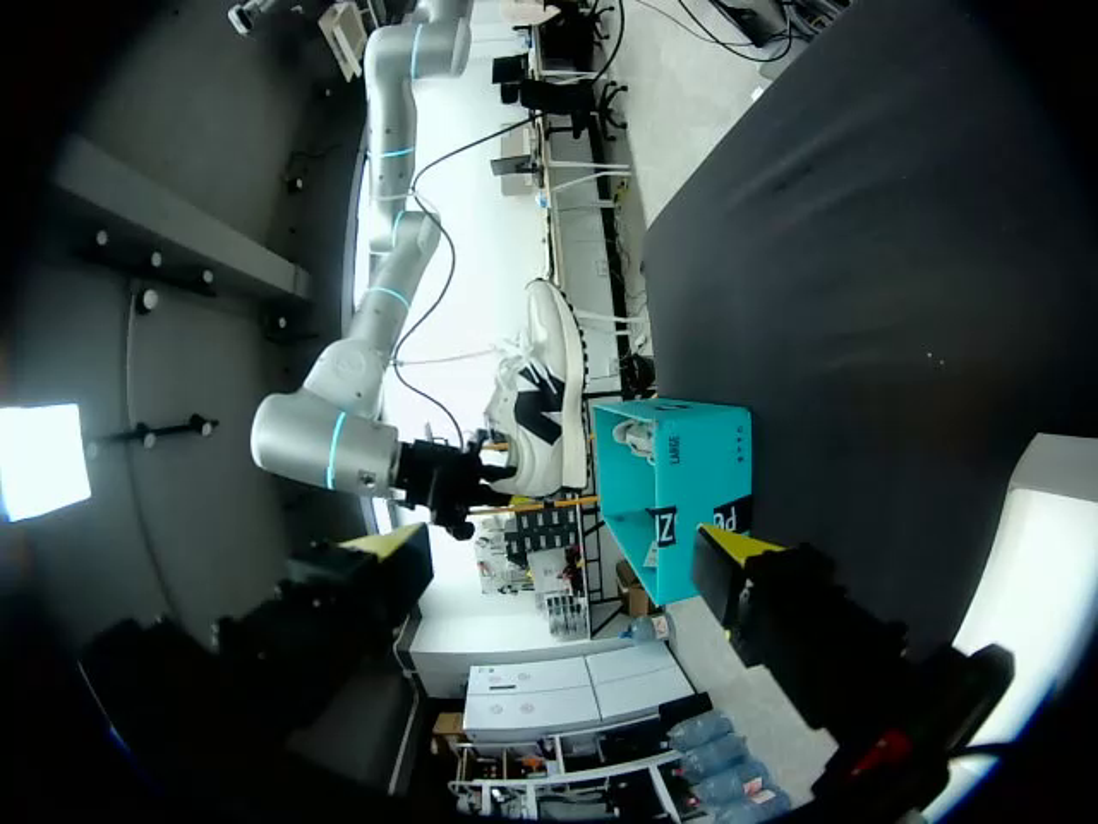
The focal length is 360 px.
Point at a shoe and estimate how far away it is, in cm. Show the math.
Position in the image: (536, 407)
Edges: (497, 390), (583, 387)
Span in the image = sqrt((583 - 497)^2 + (390 - 387)^2) = 86 px
Actual span ≈ 10.8 cm
Distance = focal length * actual span / span in the image = 360 * 10.8 / 86 = 45.2 cm
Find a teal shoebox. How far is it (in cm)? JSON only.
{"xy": [695, 476], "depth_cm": 46.0}
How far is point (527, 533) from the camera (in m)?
2.926
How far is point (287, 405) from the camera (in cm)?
34.2
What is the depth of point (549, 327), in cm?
44.2
